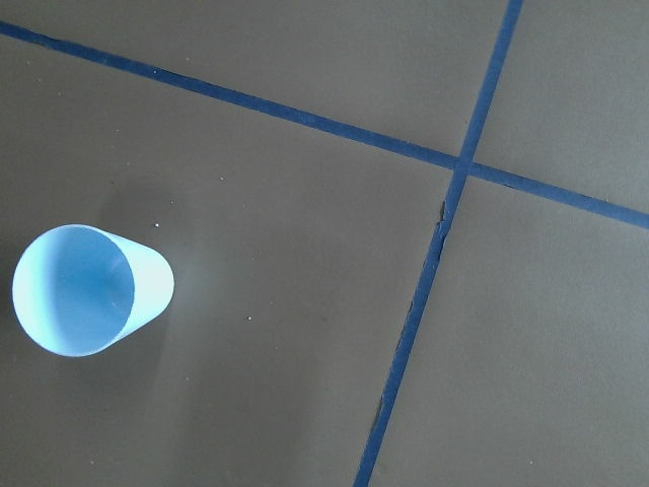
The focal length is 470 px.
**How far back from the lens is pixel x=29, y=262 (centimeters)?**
~28.1 centimeters

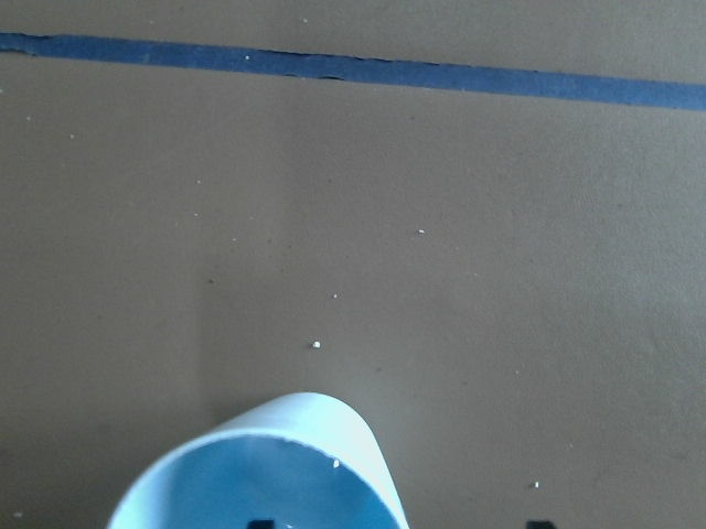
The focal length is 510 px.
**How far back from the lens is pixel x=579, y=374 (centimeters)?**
~19.8 centimeters

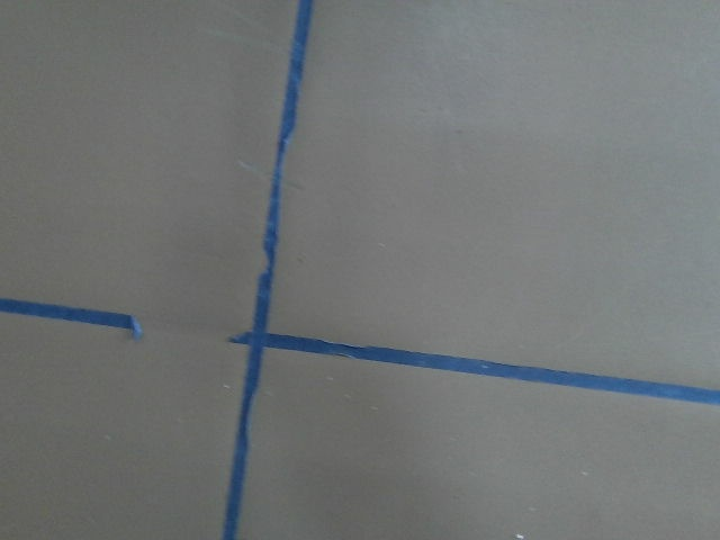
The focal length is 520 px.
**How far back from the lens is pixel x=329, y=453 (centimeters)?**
~35.6 centimeters

